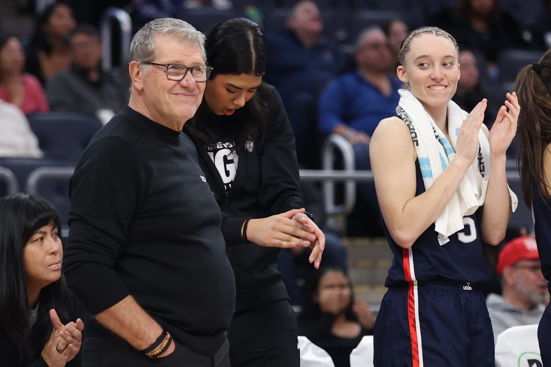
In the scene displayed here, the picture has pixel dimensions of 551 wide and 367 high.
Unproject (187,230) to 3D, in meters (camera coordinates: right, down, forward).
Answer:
(-0.23, 0.12, 4.36)

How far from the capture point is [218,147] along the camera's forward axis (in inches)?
215

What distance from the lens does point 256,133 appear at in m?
5.58

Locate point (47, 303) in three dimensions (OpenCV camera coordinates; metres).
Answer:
(-0.79, 0.42, 5.75)

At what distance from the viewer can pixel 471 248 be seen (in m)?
5.11

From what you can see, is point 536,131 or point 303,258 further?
point 303,258

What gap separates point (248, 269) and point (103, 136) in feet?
4.04

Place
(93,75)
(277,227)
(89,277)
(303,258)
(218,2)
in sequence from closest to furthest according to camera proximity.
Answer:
1. (89,277)
2. (277,227)
3. (303,258)
4. (93,75)
5. (218,2)

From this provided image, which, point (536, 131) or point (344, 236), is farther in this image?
point (344, 236)

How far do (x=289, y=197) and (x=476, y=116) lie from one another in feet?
2.49

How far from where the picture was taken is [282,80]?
14500 millimetres

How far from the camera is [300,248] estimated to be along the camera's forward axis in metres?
10.4

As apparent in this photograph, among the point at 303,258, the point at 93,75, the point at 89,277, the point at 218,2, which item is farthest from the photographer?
the point at 218,2

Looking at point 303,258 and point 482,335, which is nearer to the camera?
point 482,335

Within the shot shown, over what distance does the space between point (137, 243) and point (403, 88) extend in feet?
5.09

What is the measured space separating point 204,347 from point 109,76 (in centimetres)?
900

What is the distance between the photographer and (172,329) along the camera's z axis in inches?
171

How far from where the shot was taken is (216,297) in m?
4.46

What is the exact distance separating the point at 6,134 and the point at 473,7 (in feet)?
24.2

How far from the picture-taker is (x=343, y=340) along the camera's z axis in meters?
9.46

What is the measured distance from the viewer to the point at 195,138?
17.5 ft

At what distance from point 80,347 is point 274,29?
36.8ft

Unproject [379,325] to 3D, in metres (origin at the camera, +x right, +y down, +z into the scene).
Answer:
(0.33, 0.45, 5.20)
